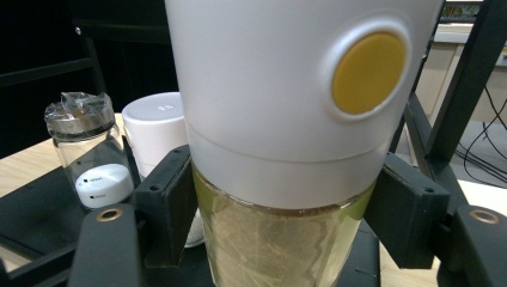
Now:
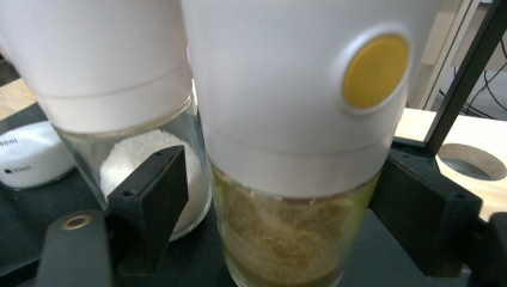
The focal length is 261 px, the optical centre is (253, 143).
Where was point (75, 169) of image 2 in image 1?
[128, 197]
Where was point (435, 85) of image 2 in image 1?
hidden
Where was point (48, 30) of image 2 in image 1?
[155, 139]
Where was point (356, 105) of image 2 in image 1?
on the gripper
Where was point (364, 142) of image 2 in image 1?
on the gripper
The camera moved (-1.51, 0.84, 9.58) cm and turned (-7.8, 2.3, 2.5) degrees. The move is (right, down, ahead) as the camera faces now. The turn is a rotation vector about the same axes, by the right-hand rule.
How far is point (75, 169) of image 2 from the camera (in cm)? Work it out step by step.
Match in image 1: (128, 197)
Lens distortion: small
With the camera's turn undone = (128, 197) rotated by (7.8, -2.3, -2.5) degrees = (119, 167)
Parallax in x = 119 - 75 = 44 px
Pixels from centre = 119 - 253 = -134 px
Depth = (focal length * move right - pixels from centre * move ahead) / parallax = (261 * (-1.51) - (-134) * 9.58) / 44 = (-394.11 - (-1283.72)) / 44 = 889.61 / 44 = 20.2 cm
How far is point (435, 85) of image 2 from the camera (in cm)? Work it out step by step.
Match in image 1: hidden, so can't triangulate
Estimated depth ≈ 128.9 cm
